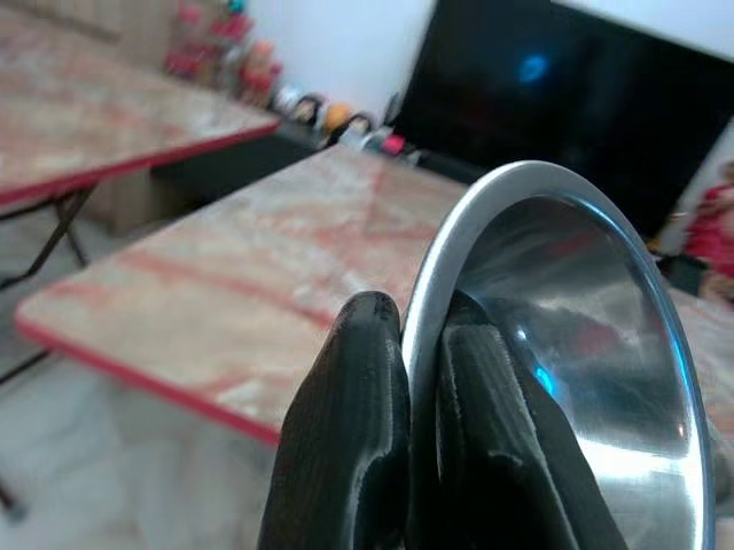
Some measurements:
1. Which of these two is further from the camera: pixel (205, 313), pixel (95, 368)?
Pixel (205, 313)
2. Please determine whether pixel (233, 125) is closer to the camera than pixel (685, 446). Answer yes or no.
No
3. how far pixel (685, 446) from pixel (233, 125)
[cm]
97 cm
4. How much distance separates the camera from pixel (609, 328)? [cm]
16 cm
